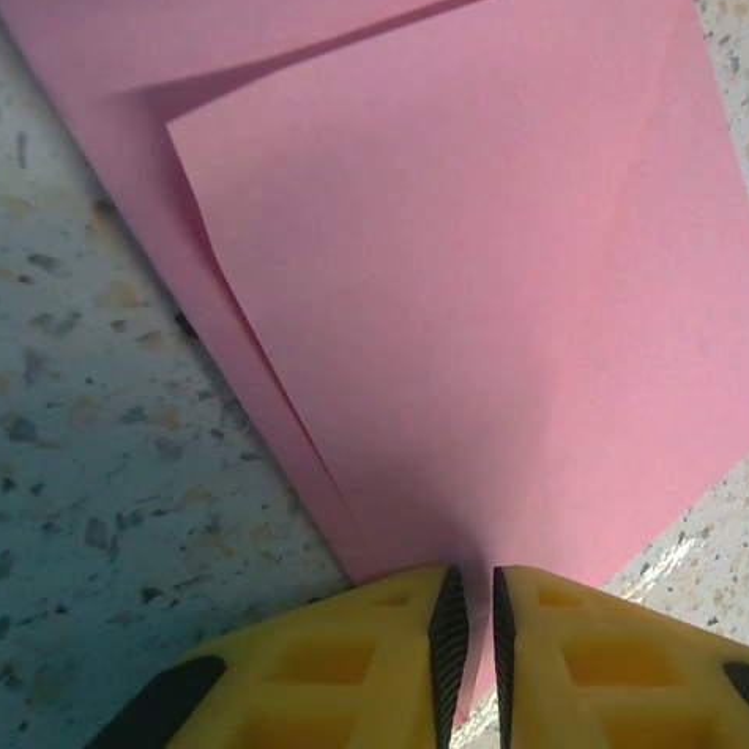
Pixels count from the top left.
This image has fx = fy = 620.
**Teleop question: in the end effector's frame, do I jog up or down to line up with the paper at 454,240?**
Up

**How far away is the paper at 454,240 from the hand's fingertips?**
About 5.3 cm

